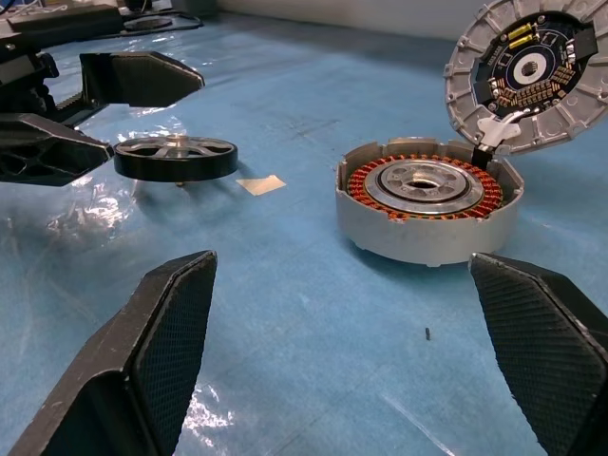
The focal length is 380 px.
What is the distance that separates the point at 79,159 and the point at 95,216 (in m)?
0.123

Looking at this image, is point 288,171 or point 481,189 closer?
point 481,189

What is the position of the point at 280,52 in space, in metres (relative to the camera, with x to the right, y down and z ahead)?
(-0.027, -0.265, 0.564)

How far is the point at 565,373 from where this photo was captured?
0.066 meters

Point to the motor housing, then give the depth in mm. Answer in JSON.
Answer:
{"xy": [427, 203], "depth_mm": 179}

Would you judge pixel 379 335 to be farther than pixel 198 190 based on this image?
No

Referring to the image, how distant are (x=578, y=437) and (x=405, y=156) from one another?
18.0cm

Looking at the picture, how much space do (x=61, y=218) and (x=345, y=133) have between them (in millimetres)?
223

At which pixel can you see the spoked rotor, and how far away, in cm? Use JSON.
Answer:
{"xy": [178, 157], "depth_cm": 24.4}

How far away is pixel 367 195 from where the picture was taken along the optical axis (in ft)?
0.627

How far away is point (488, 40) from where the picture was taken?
0.203 m

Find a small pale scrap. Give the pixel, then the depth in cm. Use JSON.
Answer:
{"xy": [258, 185], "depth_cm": 26.1}

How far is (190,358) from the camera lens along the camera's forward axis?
0.081 m

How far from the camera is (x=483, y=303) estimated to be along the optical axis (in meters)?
0.096

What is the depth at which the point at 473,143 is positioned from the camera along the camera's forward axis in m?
0.218

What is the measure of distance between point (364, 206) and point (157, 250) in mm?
121

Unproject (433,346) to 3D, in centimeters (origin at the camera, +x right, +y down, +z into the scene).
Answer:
(5.3, 4.7, 14.7)

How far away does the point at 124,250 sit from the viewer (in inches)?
8.60

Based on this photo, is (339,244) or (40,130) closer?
(40,130)

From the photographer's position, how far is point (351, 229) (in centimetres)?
19.1
